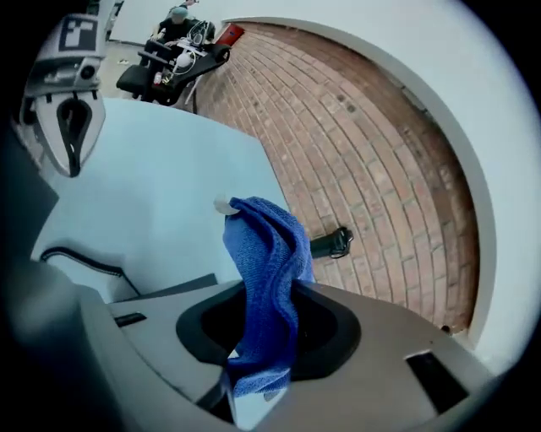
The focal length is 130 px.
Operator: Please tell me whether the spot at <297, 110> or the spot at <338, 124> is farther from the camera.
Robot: The spot at <297, 110>.
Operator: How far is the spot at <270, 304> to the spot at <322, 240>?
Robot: ~41.3cm.
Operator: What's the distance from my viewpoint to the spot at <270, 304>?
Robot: ~7.8cm.
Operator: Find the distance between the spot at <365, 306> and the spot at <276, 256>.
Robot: ~6.5cm.
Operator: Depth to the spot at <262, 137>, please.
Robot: ~65.0cm.
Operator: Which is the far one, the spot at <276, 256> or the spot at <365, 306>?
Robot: The spot at <276, 256>.
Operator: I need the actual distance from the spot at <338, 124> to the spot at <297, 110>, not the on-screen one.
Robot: ~22.1cm.
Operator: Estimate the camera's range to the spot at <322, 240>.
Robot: ~44.4cm.
